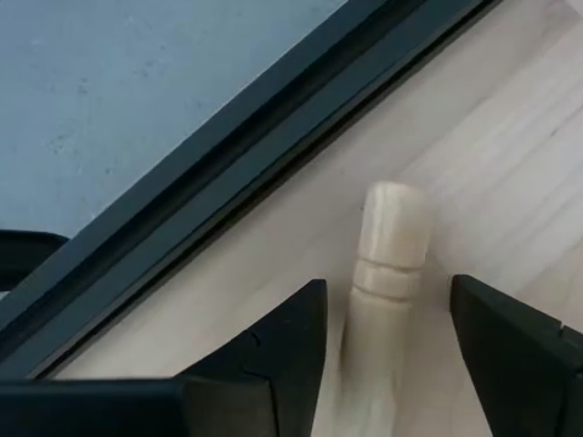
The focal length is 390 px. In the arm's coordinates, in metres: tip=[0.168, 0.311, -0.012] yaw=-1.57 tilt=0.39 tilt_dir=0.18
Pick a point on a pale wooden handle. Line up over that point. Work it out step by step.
Pale wooden handle: pixel (397, 213)
Going straight down, the gripper lands at: (386, 290)
Gap right in the picture ~ 0.002 m
Gap up in the picture ~ 0.021 m
Picture right, in the arm's axes = (cos(yaw), sin(yaw)) = (cos(-1.57), sin(-1.57)) = (0.001, -1.000)
Picture up, in the arm's axes = (-sin(yaw), cos(yaw)) = (1.000, 0.001)
Move = gap right * picture right + gap up * picture up = 0.002 * (0.001, -1.000) + 0.021 * (1.000, 0.001) = (0.021, -0.002) m
Target = tip + move = (0.168, 0.311) + (0.021, -0.002) = (0.189, 0.309) m
Distance to move = sqrt(0.021**2 + (-0.002)**2) = 0.021 m
Lined up already (within 0.02 m)? 0.021 >= 0.02, so no
